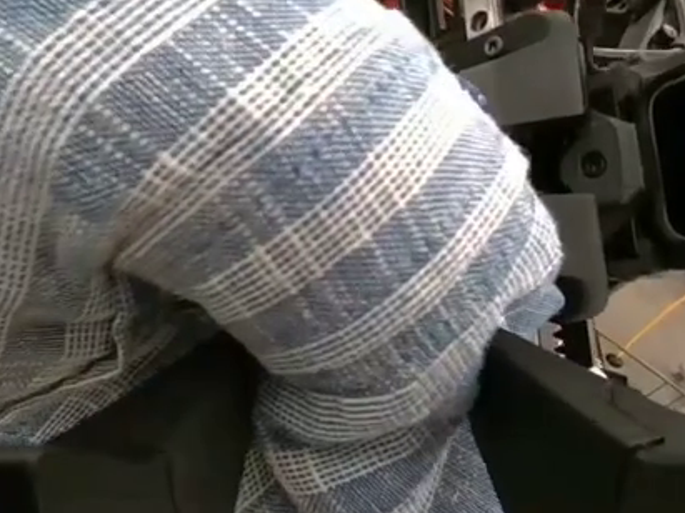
<question>When you look at this picture and think about how far things are from the camera, which would you say is nearer, the spot at pixel (310,202) or the spot at pixel (444,442)? Answer in a sentence.</question>
<answer>In this photo, of the spot at pixel (310,202) and the spot at pixel (444,442), the one closer to the camera is the spot at pixel (310,202).</answer>
<question>Tell me the distance from the viewpoint to the spot at pixel (465,180). Answer in a sentence.</question>
<answer>The camera sees the spot at pixel (465,180) at a depth of 76 mm.</answer>
<question>Measure how far the spot at pixel (500,352) and the spot at pixel (310,202) are from each other. Answer in a sentence.</question>
<answer>Going straight from the spot at pixel (500,352) to the spot at pixel (310,202) covers 41 mm.</answer>
